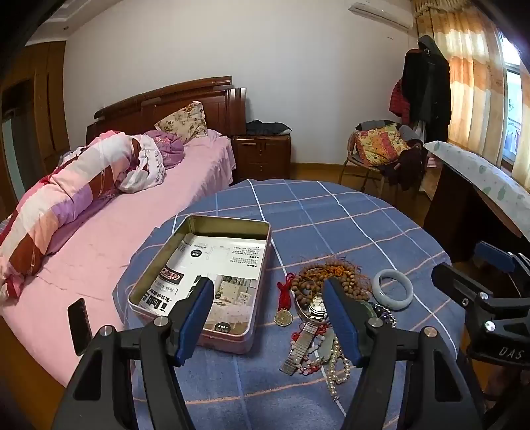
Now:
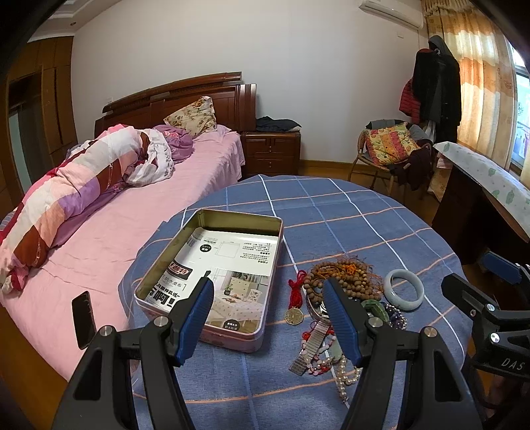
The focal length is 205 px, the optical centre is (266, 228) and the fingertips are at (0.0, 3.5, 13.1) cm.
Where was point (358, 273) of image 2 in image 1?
[346, 274]
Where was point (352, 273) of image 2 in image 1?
[340, 275]
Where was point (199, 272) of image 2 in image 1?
[190, 277]
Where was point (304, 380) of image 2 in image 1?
[295, 380]
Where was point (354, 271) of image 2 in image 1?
[342, 273]
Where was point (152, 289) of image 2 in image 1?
[145, 294]
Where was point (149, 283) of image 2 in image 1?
[142, 289]
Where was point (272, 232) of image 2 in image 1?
[260, 236]
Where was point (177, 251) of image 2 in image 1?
[168, 256]
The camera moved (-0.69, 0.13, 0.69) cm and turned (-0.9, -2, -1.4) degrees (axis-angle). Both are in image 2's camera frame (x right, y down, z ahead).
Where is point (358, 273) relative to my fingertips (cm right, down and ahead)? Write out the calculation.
In image 1: (346, 274)
Lens distortion: small
Without the rotation = (346, 274) rotated by (0.9, 2, 1.4) degrees = (353, 273)
Shift in x = 353 - 358 = -5 px, too small to triangulate
Depth by eye ≈ 26.0 cm
Right of the camera ≈ 12.8 cm
Down from the camera ≈ 6.3 cm
From the fingertips = (right, down, depth) - fingertips = (12.8, 6.3, 26.0) - (0.0, 3.5, 13.1) = (12.8, 2.8, 12.9) cm
Between the fingers? no
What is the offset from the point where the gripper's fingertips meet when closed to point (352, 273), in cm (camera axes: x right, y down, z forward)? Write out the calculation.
In image 1: (340, 275)
Lens distortion: small
Without the rotation = (340, 275) rotated by (0.9, 2, 1.4) degrees = (347, 274)
Shift in x = 347 - 352 = -5 px, too small to triangulate
Depth by eye ≈ 26.4 cm
Right of the camera ≈ 12.0 cm
Down from the camera ≈ 6.4 cm
From the fingertips = (right, down, depth) - fingertips = (12.0, 6.4, 26.4) - (0.0, 3.5, 13.1) = (12.0, 2.9, 13.3) cm
Between the fingers? no
